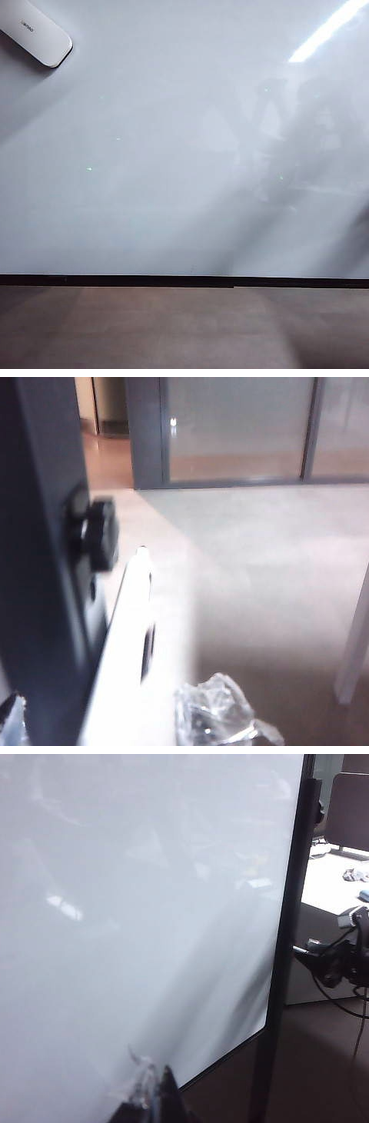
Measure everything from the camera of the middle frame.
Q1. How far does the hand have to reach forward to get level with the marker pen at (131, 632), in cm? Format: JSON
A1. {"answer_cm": 3.5}

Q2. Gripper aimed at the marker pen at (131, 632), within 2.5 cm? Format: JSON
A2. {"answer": true}

